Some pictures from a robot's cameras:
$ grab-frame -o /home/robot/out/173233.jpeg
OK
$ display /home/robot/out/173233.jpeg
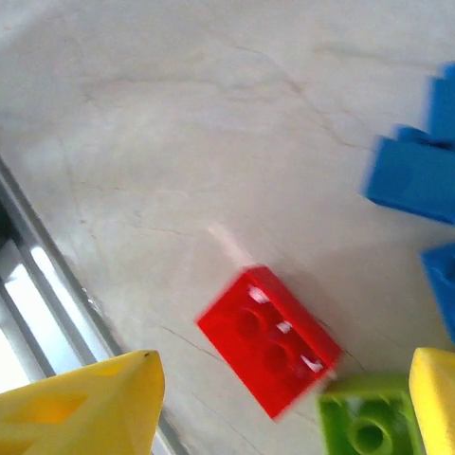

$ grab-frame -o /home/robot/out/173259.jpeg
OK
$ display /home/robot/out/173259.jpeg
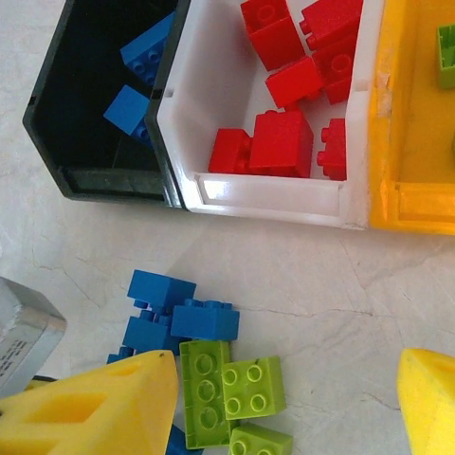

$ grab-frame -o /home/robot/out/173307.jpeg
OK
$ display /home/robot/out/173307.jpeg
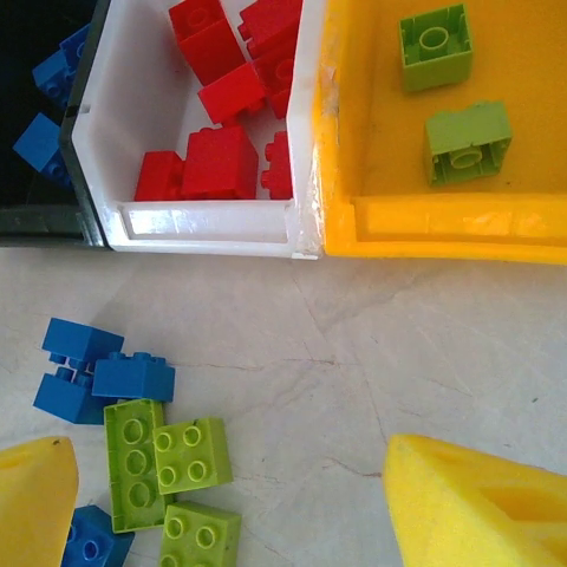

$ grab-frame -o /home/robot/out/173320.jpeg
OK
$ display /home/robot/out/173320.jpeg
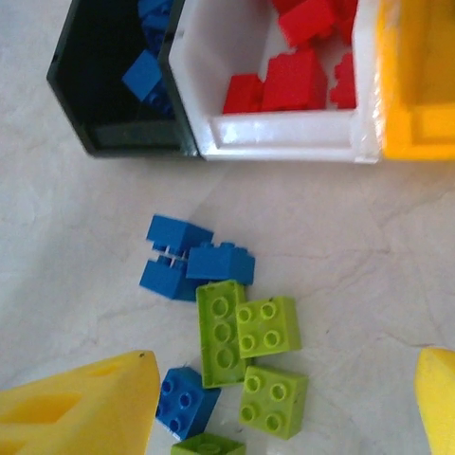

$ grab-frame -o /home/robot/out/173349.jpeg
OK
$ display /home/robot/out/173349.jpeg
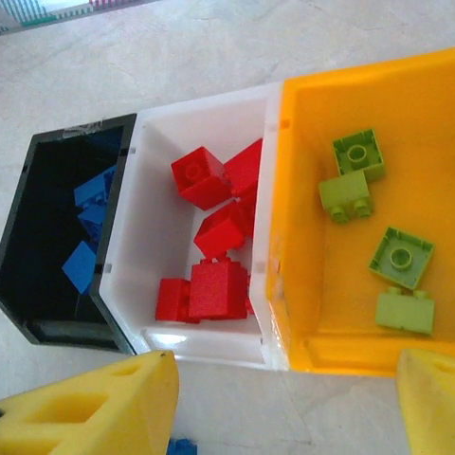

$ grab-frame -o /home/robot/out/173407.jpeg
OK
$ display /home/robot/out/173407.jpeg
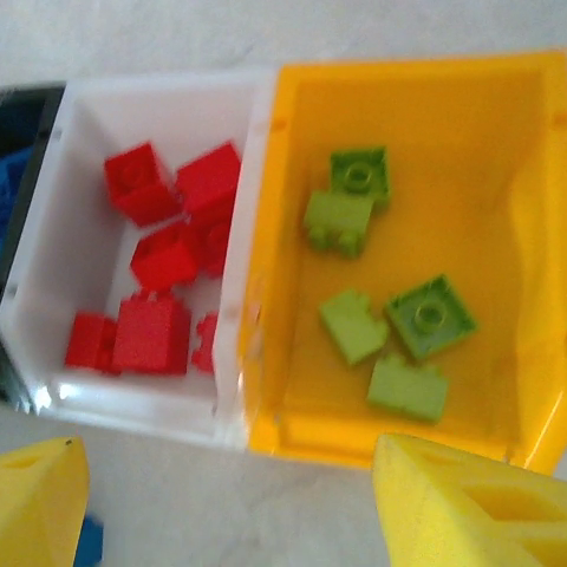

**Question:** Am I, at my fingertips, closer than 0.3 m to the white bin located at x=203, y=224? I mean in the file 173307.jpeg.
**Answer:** yes

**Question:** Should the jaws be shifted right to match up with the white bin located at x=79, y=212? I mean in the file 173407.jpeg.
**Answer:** no

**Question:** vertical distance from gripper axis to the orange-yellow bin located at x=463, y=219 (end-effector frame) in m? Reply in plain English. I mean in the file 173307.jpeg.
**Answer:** According to the wrist camera, the orange-yellow bin located at x=463, y=219 sits relative to the claw's center line at 0.015 m up.

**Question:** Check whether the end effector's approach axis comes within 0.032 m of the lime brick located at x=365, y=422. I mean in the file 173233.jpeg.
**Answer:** no

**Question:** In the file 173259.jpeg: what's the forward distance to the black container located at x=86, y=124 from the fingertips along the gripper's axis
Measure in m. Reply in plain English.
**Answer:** Ignoring sideways offset, the black container located at x=86, y=124 is ahead of the fingertips along the tool axis by 0.234 m.

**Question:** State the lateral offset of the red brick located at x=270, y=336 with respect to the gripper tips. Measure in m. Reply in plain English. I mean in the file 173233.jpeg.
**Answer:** Taken left-right from the claw, the red brick located at x=270, y=336 is located 0.005 m to the left.

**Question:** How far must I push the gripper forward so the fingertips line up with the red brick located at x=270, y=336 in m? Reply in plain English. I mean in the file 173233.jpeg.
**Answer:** Measured along the approach axis, the fingertips are short of the red brick located at x=270, y=336 by 0.037 m.

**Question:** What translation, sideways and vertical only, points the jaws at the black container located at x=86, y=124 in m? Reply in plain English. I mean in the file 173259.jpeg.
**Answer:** To face the black container located at x=86, y=124 head-on, the hand should translate 0.157 m to the left and 0.017 m up.

